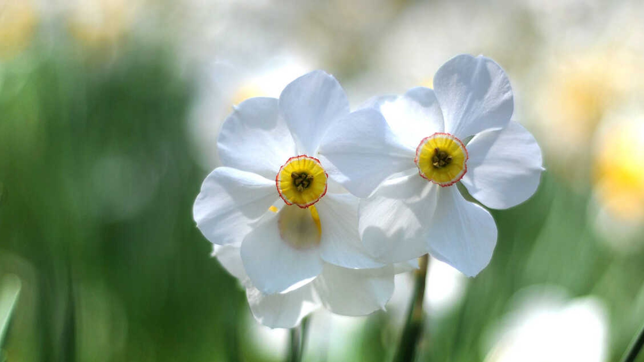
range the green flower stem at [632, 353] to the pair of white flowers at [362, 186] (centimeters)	10
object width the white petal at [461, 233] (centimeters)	2
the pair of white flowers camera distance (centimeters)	22
